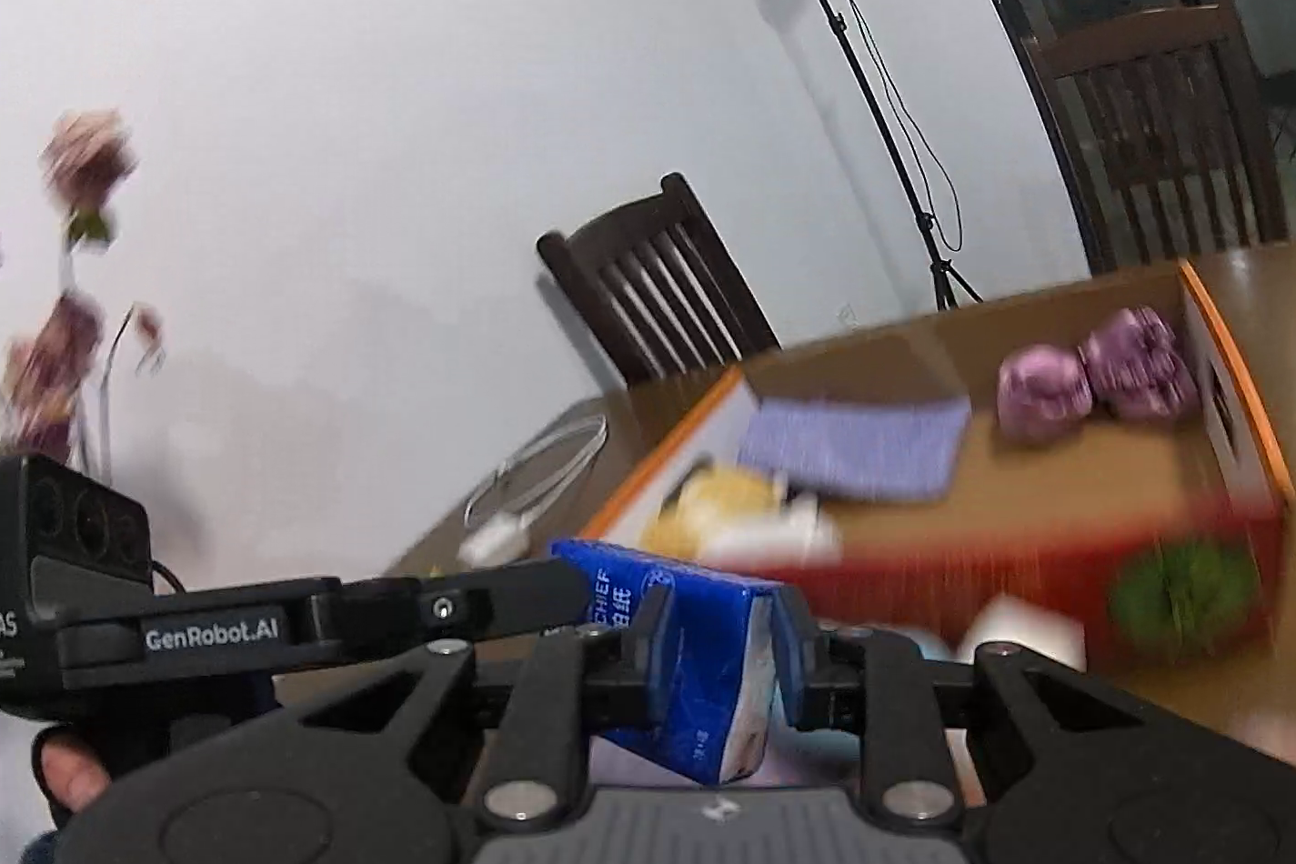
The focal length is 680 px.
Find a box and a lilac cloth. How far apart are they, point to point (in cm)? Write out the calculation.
Box: at (1153, 535), depth ≈ 18.0 cm
Lilac cloth: at (865, 453), depth ≈ 40.3 cm
Gap across the image ≈ 5.4 cm
Depth gap = 40.3 − 18.0 = 22.3 cm
Straight-line distance = √(gap across the image² + depth gap²) = √(5.4² + 22.3²) = 22.9 cm
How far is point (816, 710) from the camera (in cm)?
9.4
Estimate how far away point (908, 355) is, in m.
0.43
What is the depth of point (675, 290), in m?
1.10
